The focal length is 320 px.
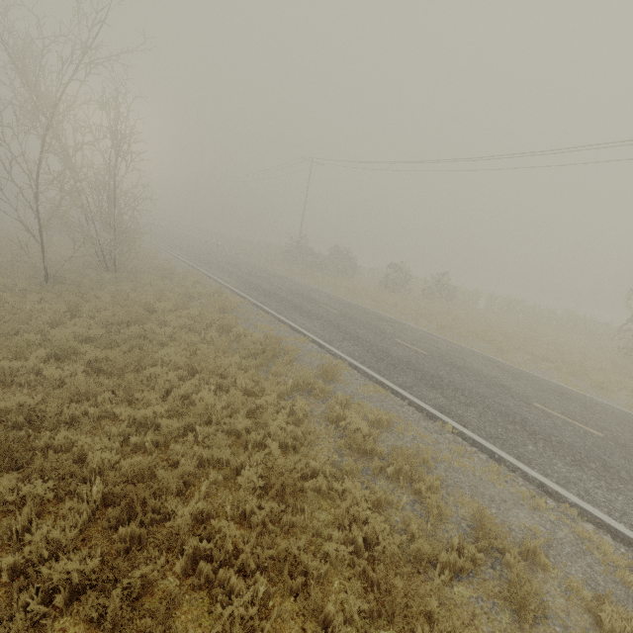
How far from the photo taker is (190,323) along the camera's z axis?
12656 millimetres

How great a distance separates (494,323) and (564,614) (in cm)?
1951

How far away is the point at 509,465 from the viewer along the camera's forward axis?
7.23 metres

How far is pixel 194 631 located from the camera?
148 inches

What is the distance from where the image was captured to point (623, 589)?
191 inches

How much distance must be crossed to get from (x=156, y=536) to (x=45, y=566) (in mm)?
1234

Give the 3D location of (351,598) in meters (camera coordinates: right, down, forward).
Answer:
(0.44, 3.53, 3.96)

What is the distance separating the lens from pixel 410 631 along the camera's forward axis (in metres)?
4.04

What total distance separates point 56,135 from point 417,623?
23958 mm

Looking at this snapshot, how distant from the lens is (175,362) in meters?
9.76

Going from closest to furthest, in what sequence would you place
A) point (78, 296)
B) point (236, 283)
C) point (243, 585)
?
point (243, 585) → point (78, 296) → point (236, 283)

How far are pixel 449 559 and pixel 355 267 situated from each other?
2925 centimetres

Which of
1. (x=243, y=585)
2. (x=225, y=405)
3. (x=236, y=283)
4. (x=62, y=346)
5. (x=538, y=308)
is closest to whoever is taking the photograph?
(x=243, y=585)

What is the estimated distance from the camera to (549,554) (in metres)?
5.16

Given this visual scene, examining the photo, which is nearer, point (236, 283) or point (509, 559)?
point (509, 559)

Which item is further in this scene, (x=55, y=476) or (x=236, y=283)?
(x=236, y=283)

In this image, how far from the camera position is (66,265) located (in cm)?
1852

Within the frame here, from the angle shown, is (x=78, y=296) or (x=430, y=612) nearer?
(x=430, y=612)

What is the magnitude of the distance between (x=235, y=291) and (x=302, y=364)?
34.6 feet

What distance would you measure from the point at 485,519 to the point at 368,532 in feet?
6.26

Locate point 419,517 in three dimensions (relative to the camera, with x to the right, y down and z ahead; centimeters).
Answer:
(183, 356, 561)

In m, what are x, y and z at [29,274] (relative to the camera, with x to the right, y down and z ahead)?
(-14.55, -2.13, 16.03)
